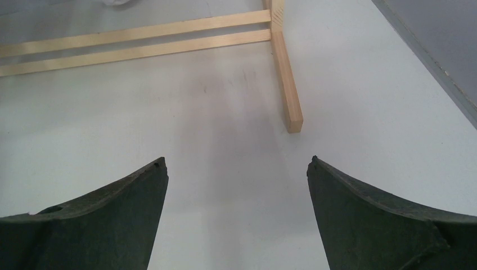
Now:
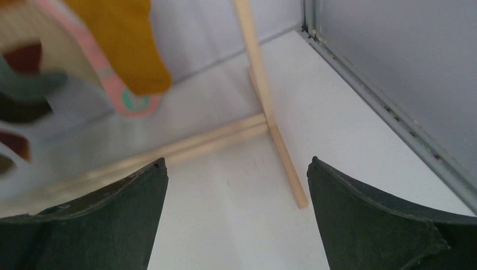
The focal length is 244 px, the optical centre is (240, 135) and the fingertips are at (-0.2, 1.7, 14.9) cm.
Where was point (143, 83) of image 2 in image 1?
out of view
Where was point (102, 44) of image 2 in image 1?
out of view
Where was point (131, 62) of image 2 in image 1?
out of view
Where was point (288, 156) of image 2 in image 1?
[291, 73]
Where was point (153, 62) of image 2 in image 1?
out of view
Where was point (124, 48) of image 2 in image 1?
out of view
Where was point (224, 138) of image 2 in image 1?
[213, 35]
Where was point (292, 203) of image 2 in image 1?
[280, 123]
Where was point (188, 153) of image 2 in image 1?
[164, 47]
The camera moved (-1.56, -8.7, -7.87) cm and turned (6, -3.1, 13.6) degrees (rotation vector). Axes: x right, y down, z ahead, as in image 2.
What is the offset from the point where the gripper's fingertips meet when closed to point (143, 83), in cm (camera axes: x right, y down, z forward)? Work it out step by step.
In image 1: out of view, so can't triangulate
Depth ≈ 35.5 cm
Right of the camera ≈ -14.3 cm
Down from the camera ≈ -7.6 cm
From the fingertips = (right, down, depth) - fingertips = (-14.3, -7.6, 35.5) - (-0.2, 1.7, 14.9) = (-14.1, -9.3, 20.6) cm
Would the fingertips close on that exact spot? no
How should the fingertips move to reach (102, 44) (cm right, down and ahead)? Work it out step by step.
In image 1: out of view, so can't triangulate
Depth ≈ 30.1 cm
Right of the camera ≈ -17.3 cm
Down from the camera ≈ -11.4 cm
From the fingertips = (right, down, depth) - fingertips = (-17.3, -11.4, 30.1) - (-0.2, 1.7, 14.9) = (-17.1, -13.1, 15.2) cm
Would the fingertips close on that exact spot? no
